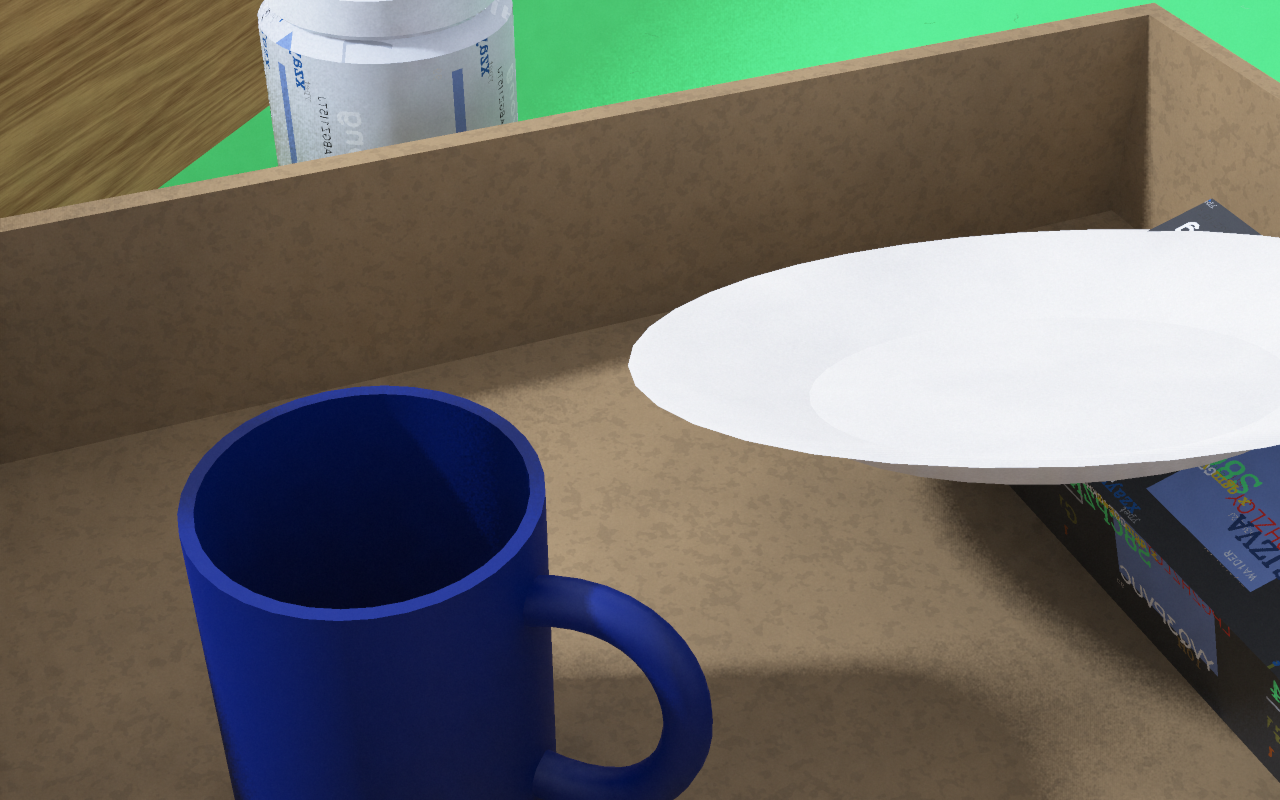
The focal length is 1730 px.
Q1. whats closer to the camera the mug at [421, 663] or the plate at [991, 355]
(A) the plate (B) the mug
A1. (B) the mug

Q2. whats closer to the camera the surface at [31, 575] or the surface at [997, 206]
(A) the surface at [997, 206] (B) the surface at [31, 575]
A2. (B) the surface at [31, 575]

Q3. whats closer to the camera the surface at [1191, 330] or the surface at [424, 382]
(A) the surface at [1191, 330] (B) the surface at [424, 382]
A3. (A) the surface at [1191, 330]

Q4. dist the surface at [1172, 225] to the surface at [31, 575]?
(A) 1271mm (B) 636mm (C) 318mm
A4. (C) 318mm

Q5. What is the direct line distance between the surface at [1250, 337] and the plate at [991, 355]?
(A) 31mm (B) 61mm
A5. (B) 61mm

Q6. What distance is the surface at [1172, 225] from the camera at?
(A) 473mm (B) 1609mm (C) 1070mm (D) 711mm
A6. (A) 473mm

